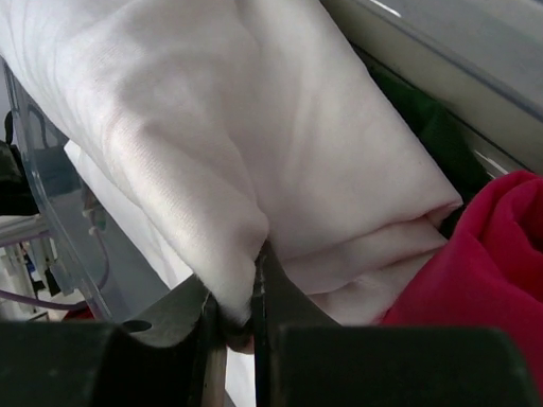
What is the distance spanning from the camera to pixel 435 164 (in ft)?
0.520

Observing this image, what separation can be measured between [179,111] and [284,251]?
6.3 centimetres

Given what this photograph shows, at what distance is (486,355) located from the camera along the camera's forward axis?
0.110 ft

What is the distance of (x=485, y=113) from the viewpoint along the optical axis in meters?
0.145

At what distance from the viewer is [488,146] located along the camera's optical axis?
0.147 m

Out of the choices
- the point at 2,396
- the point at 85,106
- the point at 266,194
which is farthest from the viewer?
the point at 266,194

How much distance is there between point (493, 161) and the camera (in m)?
0.147

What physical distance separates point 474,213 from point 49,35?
0.147 m

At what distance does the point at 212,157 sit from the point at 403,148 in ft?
0.246

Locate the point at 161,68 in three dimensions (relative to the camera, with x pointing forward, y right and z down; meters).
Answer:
(0.129, -0.034, -0.042)

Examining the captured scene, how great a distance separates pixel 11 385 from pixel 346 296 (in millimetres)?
152

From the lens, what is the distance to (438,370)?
33 mm

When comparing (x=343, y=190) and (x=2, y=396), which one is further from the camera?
(x=343, y=190)

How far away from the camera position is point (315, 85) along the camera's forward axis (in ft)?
0.526

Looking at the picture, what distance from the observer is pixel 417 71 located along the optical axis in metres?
0.158

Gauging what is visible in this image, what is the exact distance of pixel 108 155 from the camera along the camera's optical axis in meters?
0.126

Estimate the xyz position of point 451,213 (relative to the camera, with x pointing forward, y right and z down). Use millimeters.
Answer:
(165, 71, 4)

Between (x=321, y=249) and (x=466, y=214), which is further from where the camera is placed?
(x=321, y=249)

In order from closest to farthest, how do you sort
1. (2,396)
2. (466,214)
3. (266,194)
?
1. (2,396)
2. (466,214)
3. (266,194)

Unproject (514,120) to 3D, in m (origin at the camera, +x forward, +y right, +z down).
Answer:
(0.138, 0.081, -0.028)

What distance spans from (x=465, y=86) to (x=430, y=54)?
18mm

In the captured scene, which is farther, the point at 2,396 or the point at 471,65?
the point at 471,65

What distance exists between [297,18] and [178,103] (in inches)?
2.71
